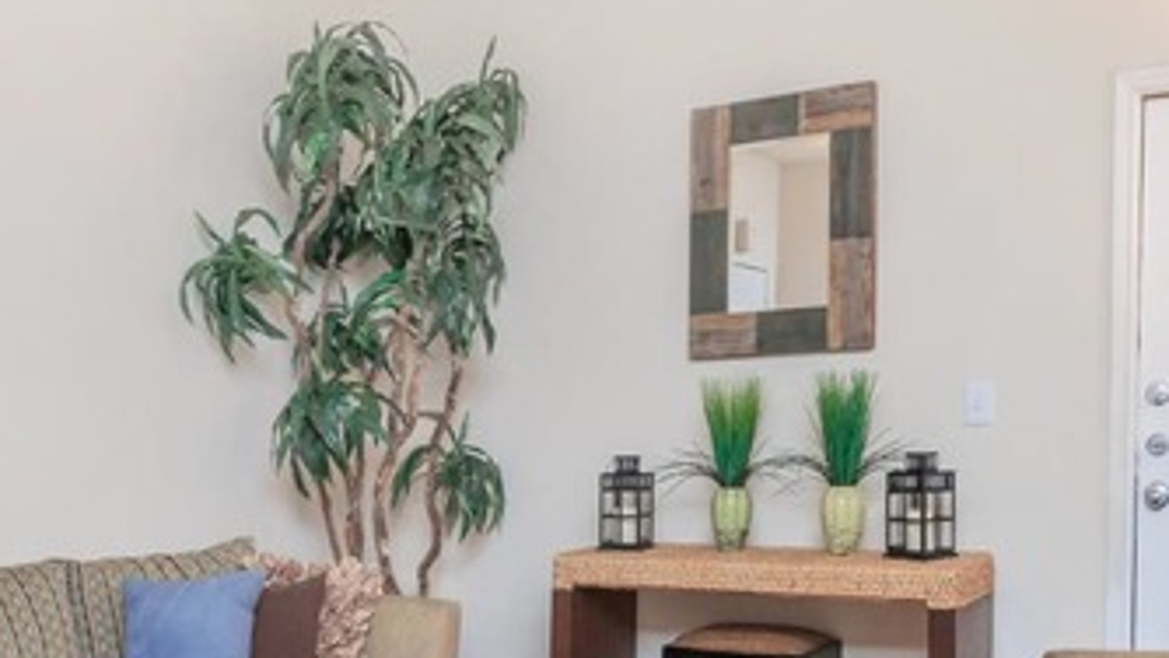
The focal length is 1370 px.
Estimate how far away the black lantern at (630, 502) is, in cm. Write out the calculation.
Opposite edges: (627, 454), (626, 550)
True size ≈ 29.6 cm
Size in the image = √((627 - 626)² + (550 - 454)²) = 96 px
Distance = focal length · true size / size in the image = 1370 · 29.6 / 96 = 422.4 cm
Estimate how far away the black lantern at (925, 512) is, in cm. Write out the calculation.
Opposite edges: (920, 450), (920, 560)
True size ≈ 30.3 cm
Size in the image = 560 - 450 = 110 px
Distance = focal length · true size / size in the image = 1370 · 30.3 / 110 = 377.4 cm
